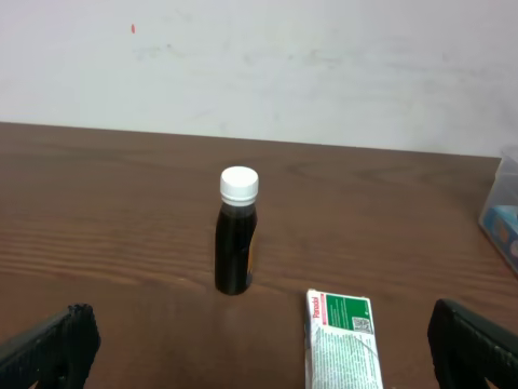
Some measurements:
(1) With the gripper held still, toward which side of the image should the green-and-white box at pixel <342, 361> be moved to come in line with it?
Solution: Left
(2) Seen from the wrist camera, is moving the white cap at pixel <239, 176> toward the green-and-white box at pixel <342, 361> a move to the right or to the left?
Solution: Right
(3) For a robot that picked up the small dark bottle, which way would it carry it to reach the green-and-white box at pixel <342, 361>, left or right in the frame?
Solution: Right
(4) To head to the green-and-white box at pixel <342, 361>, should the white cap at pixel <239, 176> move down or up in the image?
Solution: Down
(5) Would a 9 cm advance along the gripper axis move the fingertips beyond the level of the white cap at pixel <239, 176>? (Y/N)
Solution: N
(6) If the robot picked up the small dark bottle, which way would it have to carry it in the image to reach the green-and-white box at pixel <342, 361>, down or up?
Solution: Down
